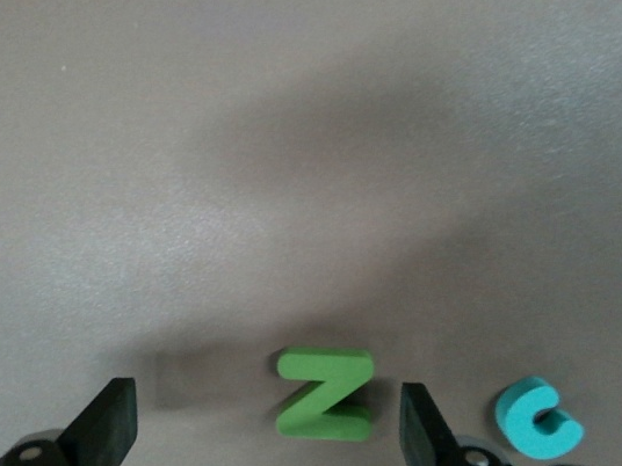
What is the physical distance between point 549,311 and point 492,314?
0.019 metres

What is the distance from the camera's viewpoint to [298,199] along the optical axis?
15.0 cm

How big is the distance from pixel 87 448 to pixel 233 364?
5.3 centimetres

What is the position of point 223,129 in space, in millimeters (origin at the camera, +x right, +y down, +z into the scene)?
(-29, -34, 148)

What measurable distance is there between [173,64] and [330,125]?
55mm

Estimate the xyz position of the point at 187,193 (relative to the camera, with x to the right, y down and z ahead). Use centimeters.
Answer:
(-4.2, -1.3, 15.0)

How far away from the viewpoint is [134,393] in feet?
0.480

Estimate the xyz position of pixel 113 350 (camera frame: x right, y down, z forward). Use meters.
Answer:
(-0.070, 0.041, 0.155)

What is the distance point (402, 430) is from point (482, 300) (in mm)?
50

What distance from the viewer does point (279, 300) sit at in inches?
6.03

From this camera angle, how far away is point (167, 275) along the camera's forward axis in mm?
153

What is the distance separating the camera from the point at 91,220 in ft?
0.495

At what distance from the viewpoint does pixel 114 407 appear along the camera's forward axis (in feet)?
0.427

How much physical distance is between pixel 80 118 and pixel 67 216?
0.033 meters

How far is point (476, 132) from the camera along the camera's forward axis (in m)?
0.147

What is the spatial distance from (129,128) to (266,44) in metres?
0.053

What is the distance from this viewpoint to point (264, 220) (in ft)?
0.494

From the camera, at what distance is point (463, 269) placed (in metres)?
0.152
